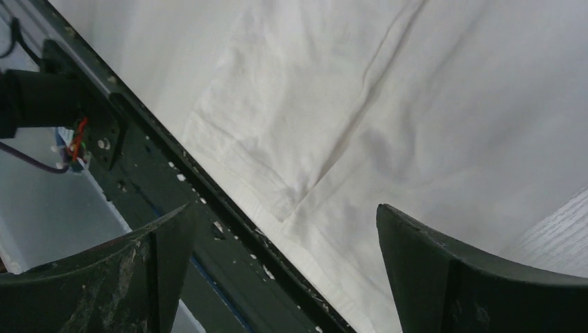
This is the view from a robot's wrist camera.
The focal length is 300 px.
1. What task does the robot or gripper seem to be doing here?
It seems to be handling or smoothing a pale, wrinkled cloth.
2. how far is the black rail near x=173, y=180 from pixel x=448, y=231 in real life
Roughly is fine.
246 mm
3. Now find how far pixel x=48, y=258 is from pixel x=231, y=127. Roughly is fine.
494 mm
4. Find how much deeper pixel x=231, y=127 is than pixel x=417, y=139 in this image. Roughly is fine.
76 mm
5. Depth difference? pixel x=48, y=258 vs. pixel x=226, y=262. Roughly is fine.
236 mm
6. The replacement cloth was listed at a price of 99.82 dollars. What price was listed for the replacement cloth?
The replacement cloth was listed at 99.82 dollars.
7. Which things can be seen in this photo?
A pale wrinkled cloth, a long dark rail with holes or bolts, some cables, and two black gripper fingers can be seen.
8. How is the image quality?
Dim and slightly blurry
